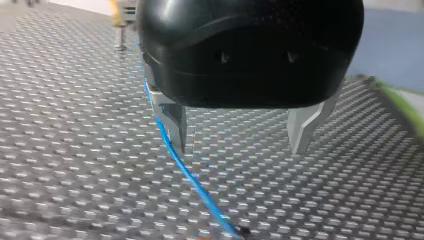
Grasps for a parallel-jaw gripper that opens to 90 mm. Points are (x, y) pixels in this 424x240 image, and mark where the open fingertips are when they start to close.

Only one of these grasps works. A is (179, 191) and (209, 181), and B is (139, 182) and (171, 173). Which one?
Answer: A

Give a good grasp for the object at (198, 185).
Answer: [[183, 191], [207, 182]]

